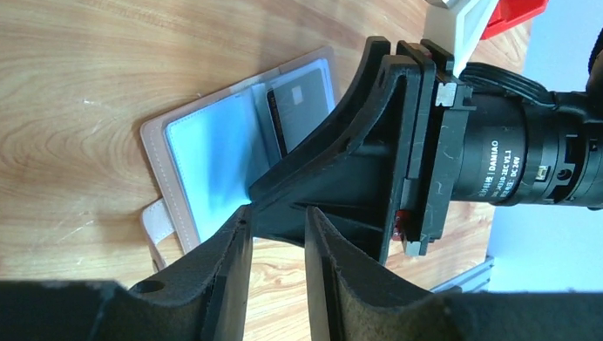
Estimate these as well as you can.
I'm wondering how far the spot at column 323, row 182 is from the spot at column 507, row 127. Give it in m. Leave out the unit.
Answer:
0.086
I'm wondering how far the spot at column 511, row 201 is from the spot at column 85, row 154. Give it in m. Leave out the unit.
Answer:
0.201
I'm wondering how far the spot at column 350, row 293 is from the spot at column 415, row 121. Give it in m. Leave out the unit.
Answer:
0.103
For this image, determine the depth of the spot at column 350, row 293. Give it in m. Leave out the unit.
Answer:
0.069
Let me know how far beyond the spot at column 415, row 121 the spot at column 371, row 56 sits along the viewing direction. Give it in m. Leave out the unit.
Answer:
0.042
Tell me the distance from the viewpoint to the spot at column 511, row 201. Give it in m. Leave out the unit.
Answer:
0.187
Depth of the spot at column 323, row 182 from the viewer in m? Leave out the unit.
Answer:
0.185
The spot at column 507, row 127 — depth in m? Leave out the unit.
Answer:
0.173
